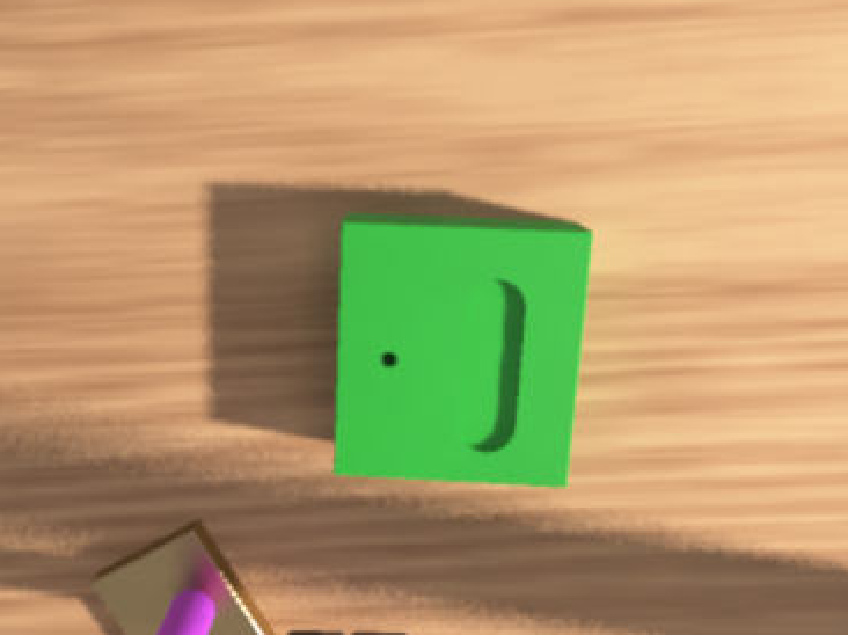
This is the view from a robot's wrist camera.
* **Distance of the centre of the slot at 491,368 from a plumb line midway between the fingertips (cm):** 4.0
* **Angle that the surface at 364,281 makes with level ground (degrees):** 0
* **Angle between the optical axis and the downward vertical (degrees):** 13
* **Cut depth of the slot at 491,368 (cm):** 0.4
